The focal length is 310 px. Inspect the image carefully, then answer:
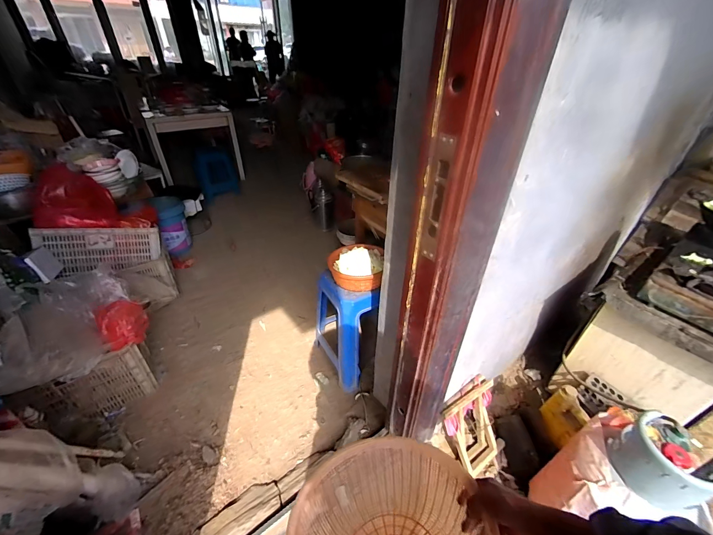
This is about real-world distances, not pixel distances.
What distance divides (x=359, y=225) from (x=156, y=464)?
4.273 feet

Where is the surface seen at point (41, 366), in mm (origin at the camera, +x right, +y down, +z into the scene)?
(-1040, 327, 1020)

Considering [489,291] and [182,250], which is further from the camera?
[182,250]

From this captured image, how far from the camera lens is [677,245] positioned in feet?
4.361

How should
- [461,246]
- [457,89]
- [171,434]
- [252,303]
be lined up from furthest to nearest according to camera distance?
[252,303] > [171,434] > [461,246] > [457,89]

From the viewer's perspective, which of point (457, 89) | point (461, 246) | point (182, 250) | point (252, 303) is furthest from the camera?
point (182, 250)

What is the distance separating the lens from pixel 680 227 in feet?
6.031

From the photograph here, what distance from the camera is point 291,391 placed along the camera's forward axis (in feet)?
4.743

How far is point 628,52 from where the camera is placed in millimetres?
794

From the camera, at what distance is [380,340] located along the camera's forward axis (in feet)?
3.723

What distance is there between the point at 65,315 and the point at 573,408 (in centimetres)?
198.6

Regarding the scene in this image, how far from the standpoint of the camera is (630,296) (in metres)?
1.118

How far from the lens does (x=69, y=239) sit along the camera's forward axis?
5.081 feet

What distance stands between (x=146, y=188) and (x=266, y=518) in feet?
6.586

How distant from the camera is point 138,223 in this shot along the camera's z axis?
5.689ft

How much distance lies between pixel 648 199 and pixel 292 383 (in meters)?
2.287

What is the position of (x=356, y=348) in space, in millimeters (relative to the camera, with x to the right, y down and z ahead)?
(0, 348, 1322)

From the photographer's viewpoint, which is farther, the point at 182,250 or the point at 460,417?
the point at 182,250

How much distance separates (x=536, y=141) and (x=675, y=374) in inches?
40.76

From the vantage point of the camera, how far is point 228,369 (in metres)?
1.528

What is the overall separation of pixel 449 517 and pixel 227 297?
177.6cm

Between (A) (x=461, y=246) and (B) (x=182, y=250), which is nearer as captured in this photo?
(A) (x=461, y=246)

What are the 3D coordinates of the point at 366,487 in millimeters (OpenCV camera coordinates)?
(19, 429, 601)
